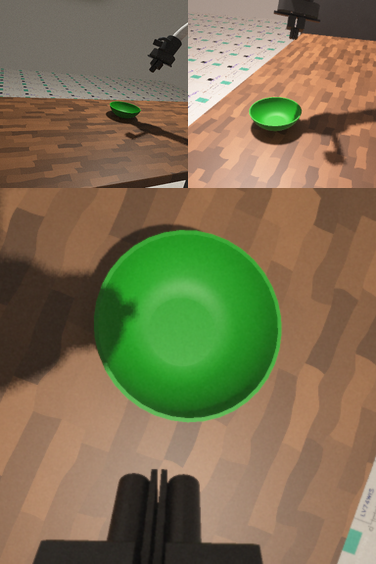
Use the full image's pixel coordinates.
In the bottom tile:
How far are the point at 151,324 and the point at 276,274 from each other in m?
0.121

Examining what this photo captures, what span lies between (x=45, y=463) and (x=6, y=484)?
32 mm

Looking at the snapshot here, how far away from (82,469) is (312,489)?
201 millimetres

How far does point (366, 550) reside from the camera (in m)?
1.235

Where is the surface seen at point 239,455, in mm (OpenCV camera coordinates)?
(44, 69, 337)

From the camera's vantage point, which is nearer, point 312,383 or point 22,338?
point 22,338

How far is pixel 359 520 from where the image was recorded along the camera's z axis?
1230 mm

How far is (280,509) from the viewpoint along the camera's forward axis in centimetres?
34.5

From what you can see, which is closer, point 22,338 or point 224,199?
point 22,338

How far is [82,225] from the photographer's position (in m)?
0.311

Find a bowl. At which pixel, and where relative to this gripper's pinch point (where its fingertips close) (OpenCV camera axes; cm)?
(187, 326), offset (0.7, -7.3, 21.7)

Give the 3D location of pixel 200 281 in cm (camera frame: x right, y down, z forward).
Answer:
(1.0, -7.8, 32.1)

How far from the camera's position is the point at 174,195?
1.068ft

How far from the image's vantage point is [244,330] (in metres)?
0.323

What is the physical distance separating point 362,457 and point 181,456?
0.560 ft

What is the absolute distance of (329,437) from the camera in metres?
0.354

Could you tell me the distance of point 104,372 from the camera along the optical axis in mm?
314
